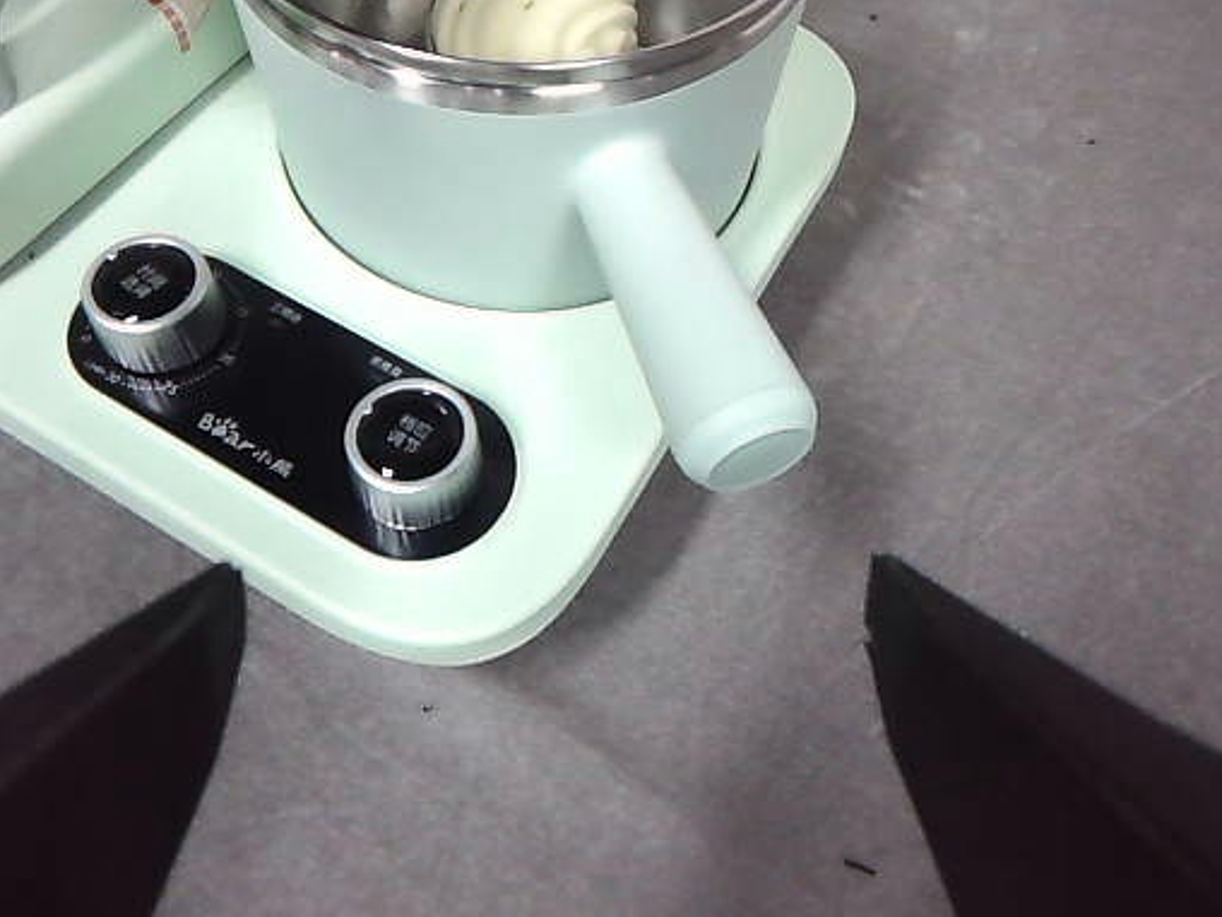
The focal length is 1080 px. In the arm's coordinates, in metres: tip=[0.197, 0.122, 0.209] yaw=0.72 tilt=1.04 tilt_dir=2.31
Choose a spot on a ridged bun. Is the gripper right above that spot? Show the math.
Ridged bun: at (532, 1)
Where the gripper would land: below the picture
Offset right in the picture ≈ -0.009 m
Offset up in the picture ≈ 0.197 m
Picture right, in the arm's axes = (cos(yaw), sin(yaw)) = (cos(0.72), sin(0.72)) = (0.752, 0.659)
Picture up, in the arm's axes = (-sin(yaw), cos(yaw)) = (-0.659, 0.752)
Move = offset right · picture right + offset up · picture up = -0.009 · (0.752, 0.659) + 0.197 · (-0.659, 0.752) = (-0.137, 0.142) m
Goal = tip + move = (0.197, 0.122) + (-0.137, 0.142) = (0.060, 0.264) m
Distance to move = √((-0.137)² + 0.142²) = 0.197 m
Lined up (within 0.02 m)? 0.197 ≥ 0.02, so no
